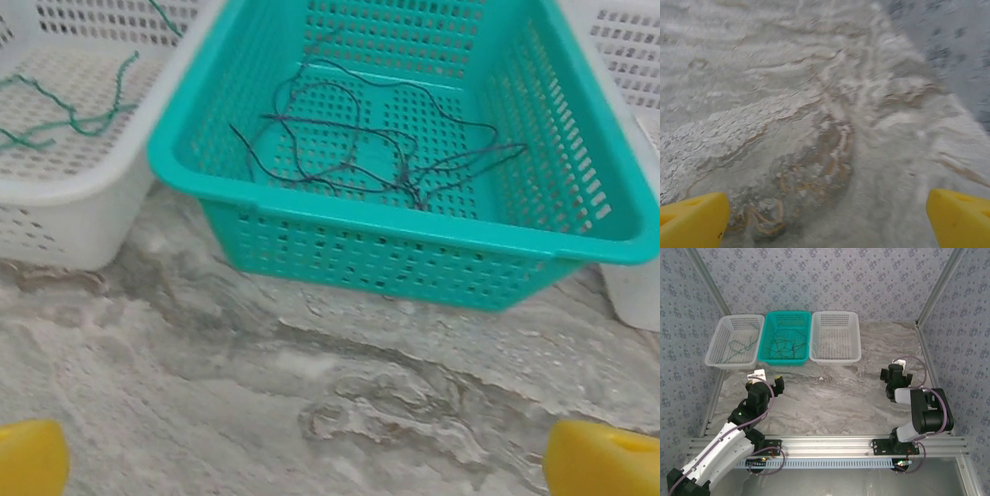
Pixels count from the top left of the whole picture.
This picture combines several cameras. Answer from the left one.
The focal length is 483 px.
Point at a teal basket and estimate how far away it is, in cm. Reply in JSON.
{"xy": [390, 222], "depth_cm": 22.0}
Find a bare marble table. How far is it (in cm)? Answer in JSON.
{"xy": [267, 378], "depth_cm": 27.9}
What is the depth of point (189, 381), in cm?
27.4
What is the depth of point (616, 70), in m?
0.47
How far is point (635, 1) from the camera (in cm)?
43.3
